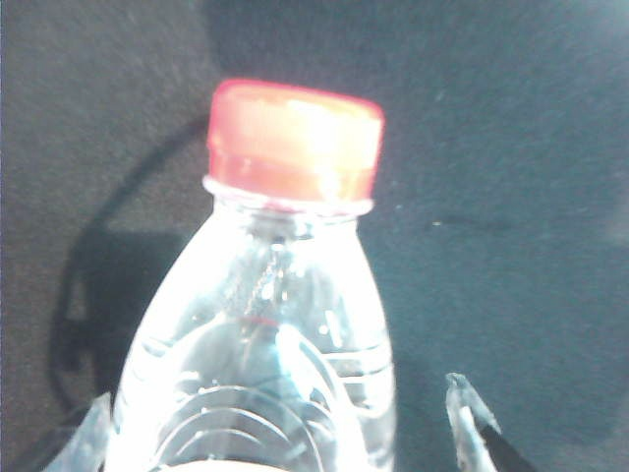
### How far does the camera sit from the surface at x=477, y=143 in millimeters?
It's 111 millimetres away.

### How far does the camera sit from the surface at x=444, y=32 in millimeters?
It's 105 millimetres away.

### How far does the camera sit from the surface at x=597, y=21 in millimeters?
It's 103 millimetres away.

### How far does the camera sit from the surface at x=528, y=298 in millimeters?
It's 122 millimetres away.

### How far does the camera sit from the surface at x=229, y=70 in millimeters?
It's 111 millimetres away.

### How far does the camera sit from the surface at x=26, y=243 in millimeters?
It's 128 millimetres away.

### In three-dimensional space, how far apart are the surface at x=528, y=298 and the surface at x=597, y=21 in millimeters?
Estimated: 69 millimetres.

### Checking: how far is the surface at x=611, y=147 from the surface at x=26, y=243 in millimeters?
158 millimetres

